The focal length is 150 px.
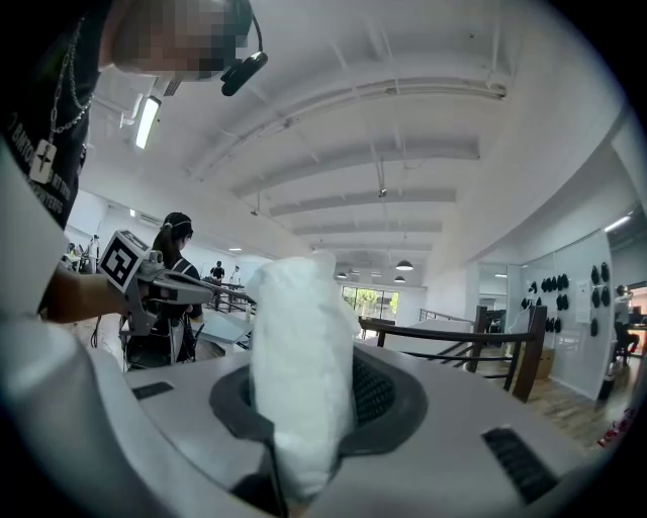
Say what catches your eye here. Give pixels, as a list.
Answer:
- white tissue (298, 374)

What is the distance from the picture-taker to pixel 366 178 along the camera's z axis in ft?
9.970

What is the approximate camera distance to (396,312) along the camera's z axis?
6406 millimetres

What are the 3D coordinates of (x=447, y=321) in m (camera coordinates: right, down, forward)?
(2.116, 0.994, 2.084)

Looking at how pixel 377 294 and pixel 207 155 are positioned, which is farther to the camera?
pixel 377 294

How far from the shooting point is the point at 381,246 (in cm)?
593.7

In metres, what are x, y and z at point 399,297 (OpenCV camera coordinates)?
(3.510, 1.607, 6.451)

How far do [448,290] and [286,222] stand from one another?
5.993 meters

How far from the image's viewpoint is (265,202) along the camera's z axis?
15.035 feet

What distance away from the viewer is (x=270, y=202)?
4583 mm

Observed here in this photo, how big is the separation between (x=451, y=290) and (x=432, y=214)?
7.185 feet

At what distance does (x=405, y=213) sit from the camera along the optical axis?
157.81 inches

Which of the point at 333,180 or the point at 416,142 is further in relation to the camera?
the point at 333,180

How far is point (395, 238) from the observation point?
17.690 ft

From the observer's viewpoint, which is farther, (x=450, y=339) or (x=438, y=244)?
(x=438, y=244)

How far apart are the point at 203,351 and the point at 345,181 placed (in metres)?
4.238

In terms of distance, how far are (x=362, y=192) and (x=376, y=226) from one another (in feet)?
5.488

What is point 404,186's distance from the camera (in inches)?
119.29
